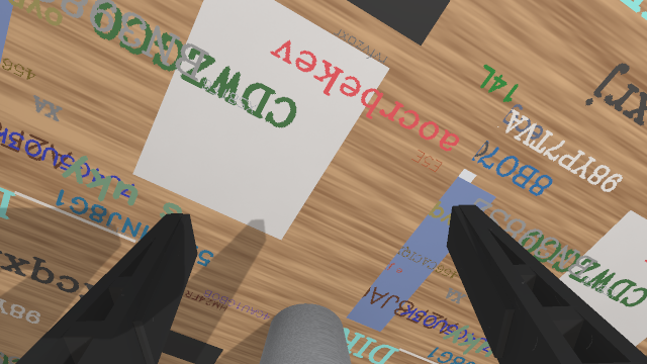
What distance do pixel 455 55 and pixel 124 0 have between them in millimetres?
144

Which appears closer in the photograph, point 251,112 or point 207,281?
point 251,112

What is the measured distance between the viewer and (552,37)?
194 millimetres

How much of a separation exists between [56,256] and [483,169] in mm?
237

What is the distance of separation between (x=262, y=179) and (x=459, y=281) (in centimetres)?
13.1

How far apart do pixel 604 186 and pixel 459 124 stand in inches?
3.45

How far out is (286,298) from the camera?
0.867ft

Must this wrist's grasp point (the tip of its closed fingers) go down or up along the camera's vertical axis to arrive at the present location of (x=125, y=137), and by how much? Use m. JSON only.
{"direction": "up", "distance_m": 0.034}

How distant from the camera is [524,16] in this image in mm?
190

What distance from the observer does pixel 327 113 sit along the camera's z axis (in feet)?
0.688

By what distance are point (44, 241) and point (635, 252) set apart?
33.0 cm

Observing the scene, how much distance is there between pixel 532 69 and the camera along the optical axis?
201 millimetres

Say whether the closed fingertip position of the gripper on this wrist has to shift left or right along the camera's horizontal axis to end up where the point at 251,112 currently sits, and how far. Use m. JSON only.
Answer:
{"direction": "left", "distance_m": 0.034}

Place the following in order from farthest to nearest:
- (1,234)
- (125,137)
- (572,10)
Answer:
(1,234) > (125,137) > (572,10)

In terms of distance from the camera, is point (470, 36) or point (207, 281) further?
point (207, 281)

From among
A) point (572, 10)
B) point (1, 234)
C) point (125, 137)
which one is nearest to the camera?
point (572, 10)

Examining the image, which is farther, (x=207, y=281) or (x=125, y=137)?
(x=207, y=281)

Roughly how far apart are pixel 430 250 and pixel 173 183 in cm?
14.4

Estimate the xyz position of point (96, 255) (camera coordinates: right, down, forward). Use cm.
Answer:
(-12.7, 4.1, 24.7)

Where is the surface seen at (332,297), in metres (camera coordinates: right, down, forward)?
(0.005, 0.069, 0.264)

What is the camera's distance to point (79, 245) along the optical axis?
0.800 feet

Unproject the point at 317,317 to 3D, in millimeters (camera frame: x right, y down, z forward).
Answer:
(-3, 79, 255)

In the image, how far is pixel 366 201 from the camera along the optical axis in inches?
9.17

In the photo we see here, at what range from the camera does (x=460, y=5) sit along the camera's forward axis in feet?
0.616

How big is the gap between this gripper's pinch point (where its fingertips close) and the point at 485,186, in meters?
0.147

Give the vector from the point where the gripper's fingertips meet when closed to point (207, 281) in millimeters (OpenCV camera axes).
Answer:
(-67, 46, 148)

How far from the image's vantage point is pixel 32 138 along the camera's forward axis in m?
0.214
